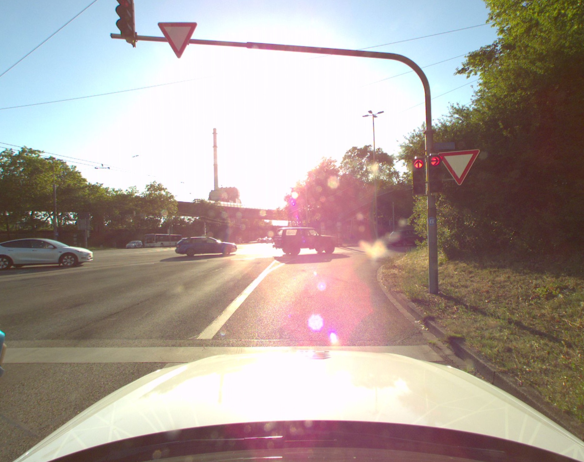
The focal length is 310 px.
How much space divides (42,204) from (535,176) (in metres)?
68.6

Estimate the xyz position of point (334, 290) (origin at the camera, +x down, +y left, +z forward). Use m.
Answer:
(1.57, -1.16, 8.25)

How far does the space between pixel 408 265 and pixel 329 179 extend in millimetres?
66316

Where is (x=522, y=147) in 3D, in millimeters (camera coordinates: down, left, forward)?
(-1964, -5506, 7234)

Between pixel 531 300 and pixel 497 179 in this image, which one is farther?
pixel 497 179

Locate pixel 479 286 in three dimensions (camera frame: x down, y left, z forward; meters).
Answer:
(1.22, -4.19, 6.79)

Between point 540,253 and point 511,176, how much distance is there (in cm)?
194

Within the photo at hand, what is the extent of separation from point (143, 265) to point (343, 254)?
1229 cm

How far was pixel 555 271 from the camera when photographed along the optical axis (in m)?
6.02

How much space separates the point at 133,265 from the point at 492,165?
17.1 meters

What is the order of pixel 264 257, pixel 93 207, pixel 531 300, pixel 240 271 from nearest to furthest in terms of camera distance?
pixel 531 300, pixel 240 271, pixel 264 257, pixel 93 207

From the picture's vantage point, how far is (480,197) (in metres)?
8.25

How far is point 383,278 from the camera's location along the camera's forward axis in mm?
9505

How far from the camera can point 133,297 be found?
793 cm

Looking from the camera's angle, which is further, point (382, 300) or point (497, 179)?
point (497, 179)

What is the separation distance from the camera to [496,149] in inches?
296

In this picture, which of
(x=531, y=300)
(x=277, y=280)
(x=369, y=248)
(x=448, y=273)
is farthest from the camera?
(x=369, y=248)

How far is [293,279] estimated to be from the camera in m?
10.2

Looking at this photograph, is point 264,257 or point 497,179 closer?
point 497,179

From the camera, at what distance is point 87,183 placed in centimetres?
6478

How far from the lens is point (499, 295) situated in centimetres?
604

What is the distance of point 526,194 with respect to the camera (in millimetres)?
7833

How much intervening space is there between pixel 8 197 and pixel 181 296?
6372 centimetres
